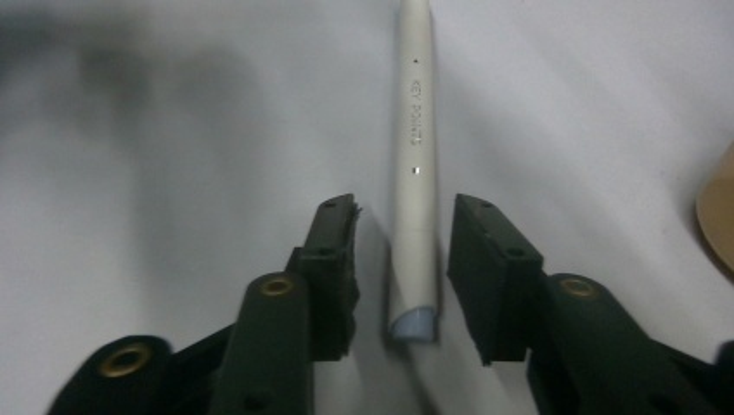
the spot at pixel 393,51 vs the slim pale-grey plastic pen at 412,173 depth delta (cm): 4.1
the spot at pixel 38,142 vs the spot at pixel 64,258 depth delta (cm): 2.1
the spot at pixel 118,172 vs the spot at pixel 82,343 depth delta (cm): 2.6
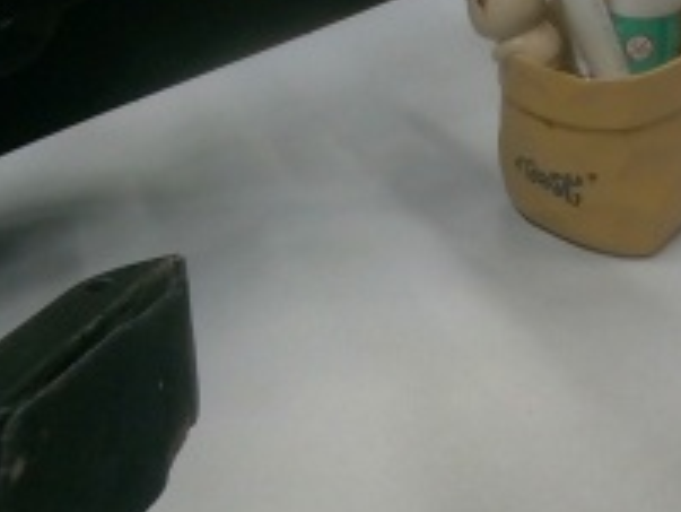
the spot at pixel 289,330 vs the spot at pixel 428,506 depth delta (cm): 7.8
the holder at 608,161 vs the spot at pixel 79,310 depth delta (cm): 15.9
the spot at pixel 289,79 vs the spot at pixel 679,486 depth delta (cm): 28.7
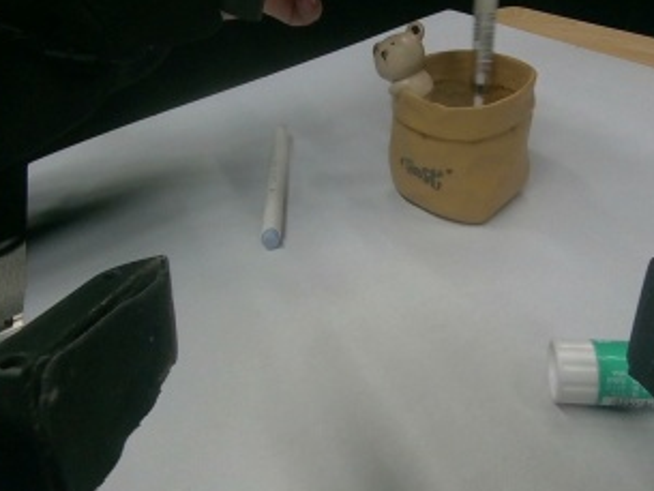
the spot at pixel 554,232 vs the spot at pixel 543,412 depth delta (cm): 7.2
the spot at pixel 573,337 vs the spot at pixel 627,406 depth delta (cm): 3.5
